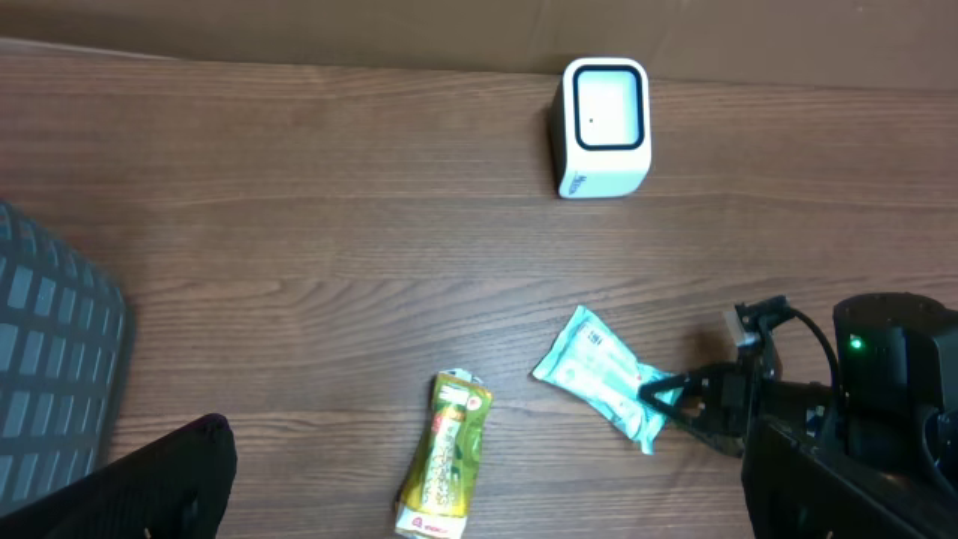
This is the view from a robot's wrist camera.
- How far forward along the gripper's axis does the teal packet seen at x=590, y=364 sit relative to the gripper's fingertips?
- 31 cm
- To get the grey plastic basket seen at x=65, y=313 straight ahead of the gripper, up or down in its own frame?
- down
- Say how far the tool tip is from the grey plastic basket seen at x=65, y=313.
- 37 cm
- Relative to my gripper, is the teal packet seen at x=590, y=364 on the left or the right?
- right
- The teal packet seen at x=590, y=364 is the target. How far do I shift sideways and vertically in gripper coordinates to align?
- right 10 cm, then down 21 cm
